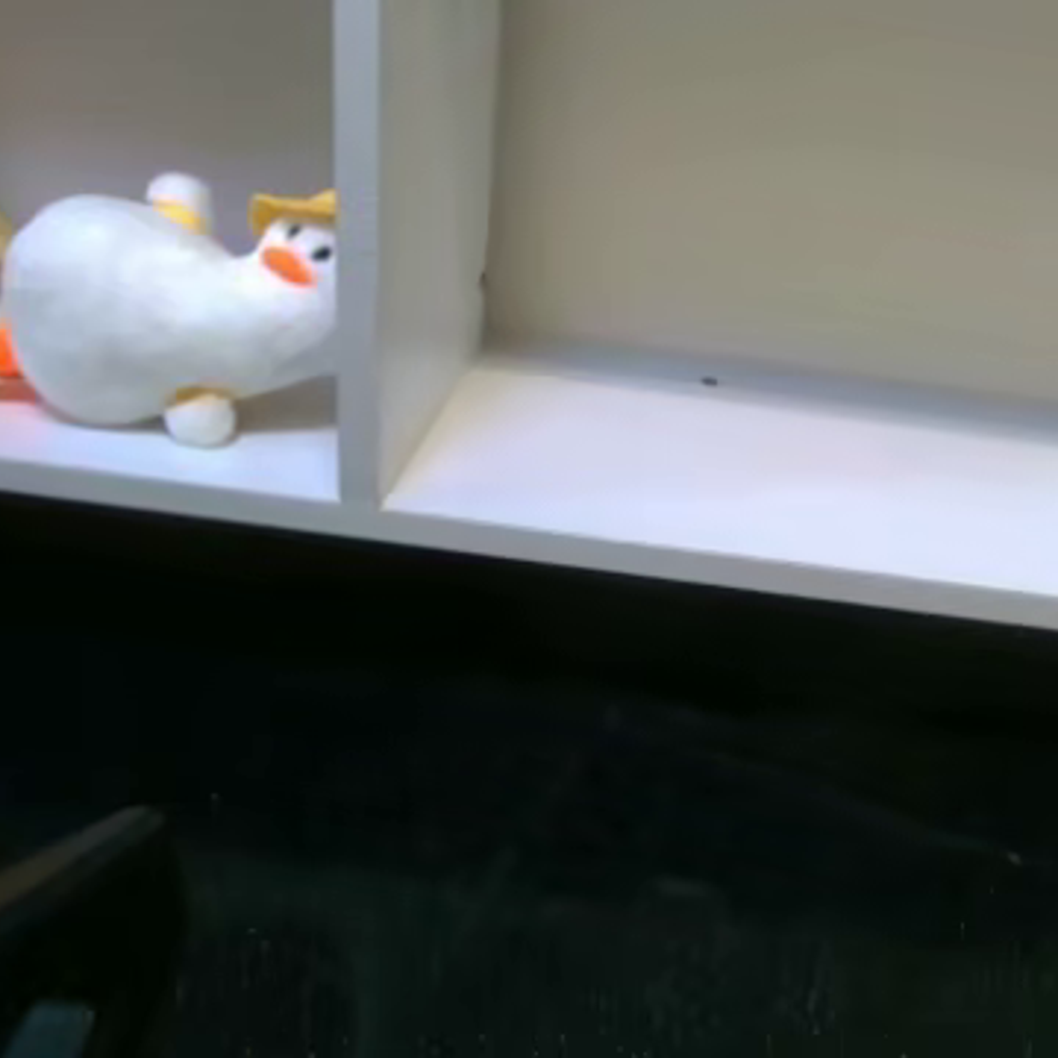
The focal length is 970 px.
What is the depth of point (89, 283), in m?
0.302
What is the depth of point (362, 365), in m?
0.291
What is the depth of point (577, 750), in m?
0.350
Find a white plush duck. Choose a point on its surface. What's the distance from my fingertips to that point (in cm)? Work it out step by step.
Where the fingertips would meet: pixel (645, 879), depth ~ 9.7 cm
White plush duck: pixel (166, 327), depth ~ 30.6 cm
Ahead = object depth - fingertip depth = 30.6 - 9.7 = 20.9 cm
Right of the fingertips ~ -15.2 cm
Down from the fingertips ~ -10.2 cm
Total distance = sqrt(ahead**2 + right**2 + down**2) = sqrt(20.9**2 + (-15.2)**2 + (-10.2)**2) = 27.8 cm
